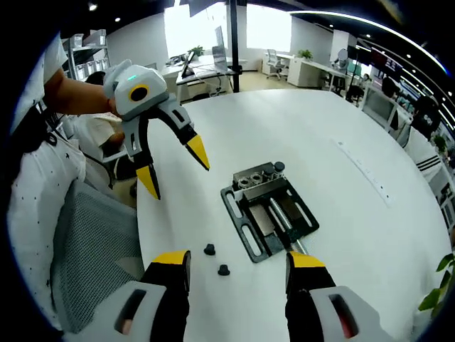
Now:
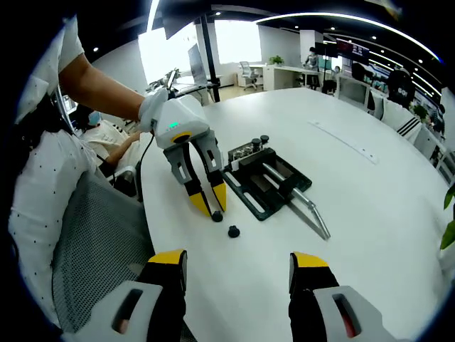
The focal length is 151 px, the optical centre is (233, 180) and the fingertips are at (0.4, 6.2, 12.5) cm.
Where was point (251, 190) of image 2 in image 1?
[251, 225]
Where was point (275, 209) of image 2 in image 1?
[272, 253]
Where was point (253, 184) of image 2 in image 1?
[254, 221]
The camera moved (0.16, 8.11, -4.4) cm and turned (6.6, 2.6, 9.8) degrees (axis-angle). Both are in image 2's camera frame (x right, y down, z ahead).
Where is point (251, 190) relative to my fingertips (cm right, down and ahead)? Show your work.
Same point in image 1: (251, 225)
Lens distortion: small
With the camera's turn undone = (251, 225) rotated by (-6.6, -2.6, -9.8) degrees = (254, 241)
Disparity in y = 241 - 190 = 51 px
Pixels from centre = 241 - 180 = 61 px
Depth = (focal length × move down - pixels from centre × move ahead) / disparity = (151 × 8.11 - 61 × (-4.4)) / 51 = (1224.61 - (-268.4)) / 51 = 1493.01 / 51 = 29.3 cm
Right of the camera = (x - centre x) × depth / focal length = (251 - 233) × 29.3 / 151 = 3.5 cm
Down from the camera = (y - centre y) × depth / focal length = (190 - 180) × 29.3 / 151 = 1.9 cm
Offset = (right, down, depth) - fingertips = (3.5, 1.9, 29.3) - (0.4, 6.2, 12.5) = (3.1, -4.3, 16.8) cm
Between the fingers? no
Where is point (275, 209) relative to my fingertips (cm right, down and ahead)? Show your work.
Same point in image 1: (272, 253)
Lens distortion: too large to triangulate
Estimated depth ≈ 24.0 cm
Right of the camera ≈ 6.9 cm
Down from the camera ≈ 4.8 cm
Offset = (right, down, depth) - fingertips = (6.9, 4.8, 24.0) - (0.4, 6.2, 12.5) = (6.5, -1.4, 11.5) cm
Between the fingers? no
